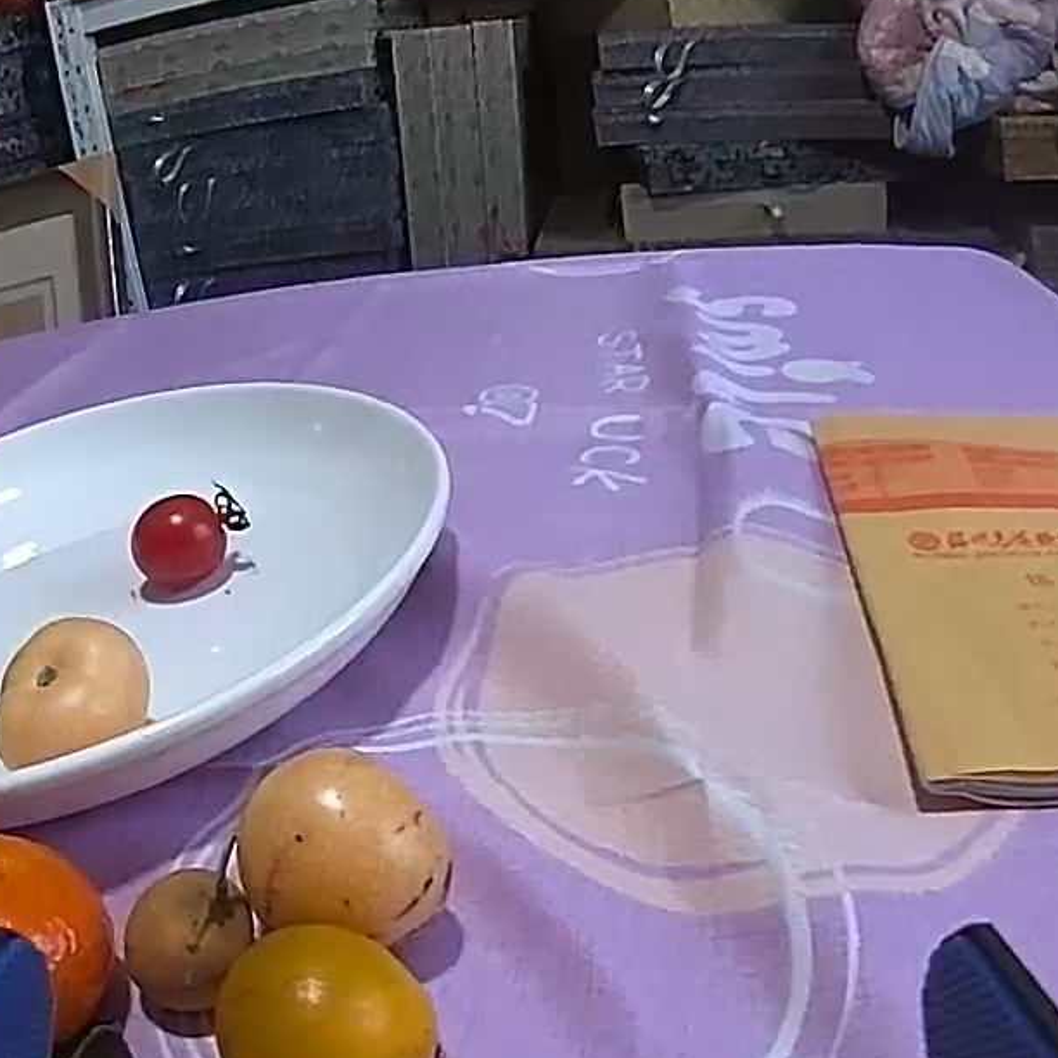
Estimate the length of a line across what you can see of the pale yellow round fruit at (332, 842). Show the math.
Actual size ≈ 4.1 cm
Edge pixels: (238, 832), (451, 856)
Size in pixels = √((451 − 238)² + (856 − 832)²) = 214 px
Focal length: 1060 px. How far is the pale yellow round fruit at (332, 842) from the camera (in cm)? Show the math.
Depth = focal length × actual size ÷ size in pixels = 1060 × 4.1 ÷ 214 = 20.3 cm
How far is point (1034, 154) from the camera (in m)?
1.05
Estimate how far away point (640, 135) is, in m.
1.23
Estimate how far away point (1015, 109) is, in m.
1.04
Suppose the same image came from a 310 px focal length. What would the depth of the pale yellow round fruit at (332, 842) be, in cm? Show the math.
Depth = focal length × actual size ÷ size in pixels = 310 × 4.1 ÷ 214 = 5.9 cm
